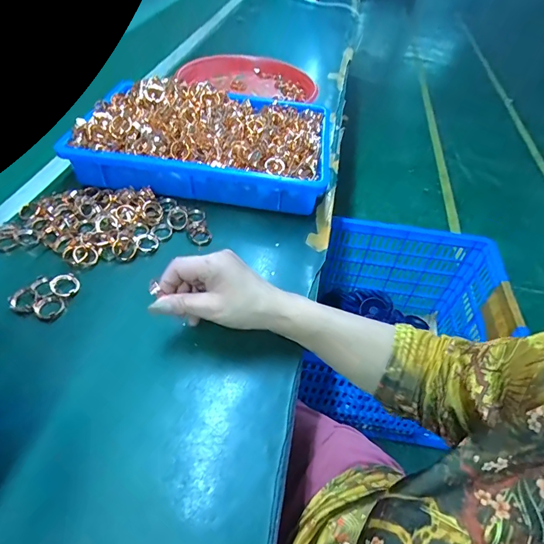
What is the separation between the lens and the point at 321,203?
0.538m

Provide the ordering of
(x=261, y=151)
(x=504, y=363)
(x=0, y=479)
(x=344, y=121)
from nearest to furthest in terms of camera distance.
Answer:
(x=504, y=363) < (x=0, y=479) < (x=261, y=151) < (x=344, y=121)

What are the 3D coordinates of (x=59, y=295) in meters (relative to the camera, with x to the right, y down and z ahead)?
(-0.231, 0.026, 0.397)

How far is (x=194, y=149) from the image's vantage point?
503mm

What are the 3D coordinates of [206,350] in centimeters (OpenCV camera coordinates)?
(-7.1, 8.4, 39.5)

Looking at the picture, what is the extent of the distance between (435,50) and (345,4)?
159.8cm

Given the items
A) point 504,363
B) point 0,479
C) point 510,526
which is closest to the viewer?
point 510,526

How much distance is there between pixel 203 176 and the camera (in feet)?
1.593

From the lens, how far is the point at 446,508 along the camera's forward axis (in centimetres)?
22.0

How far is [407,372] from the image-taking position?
35.8cm

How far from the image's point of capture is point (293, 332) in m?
0.357

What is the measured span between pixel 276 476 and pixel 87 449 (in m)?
0.184

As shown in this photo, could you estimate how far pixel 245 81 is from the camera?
30.33 inches

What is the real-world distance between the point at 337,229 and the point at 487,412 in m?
0.748

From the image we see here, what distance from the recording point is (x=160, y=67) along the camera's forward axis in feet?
2.770

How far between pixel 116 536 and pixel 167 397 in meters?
0.119

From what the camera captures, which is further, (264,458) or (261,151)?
(261,151)

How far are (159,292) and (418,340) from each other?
25.8cm

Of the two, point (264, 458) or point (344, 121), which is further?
point (344, 121)

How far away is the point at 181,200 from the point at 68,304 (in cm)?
20.1

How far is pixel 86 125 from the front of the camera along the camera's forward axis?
498mm

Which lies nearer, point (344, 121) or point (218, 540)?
point (218, 540)

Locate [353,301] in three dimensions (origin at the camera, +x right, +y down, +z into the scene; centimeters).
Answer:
(27.0, 9.6, 120.7)
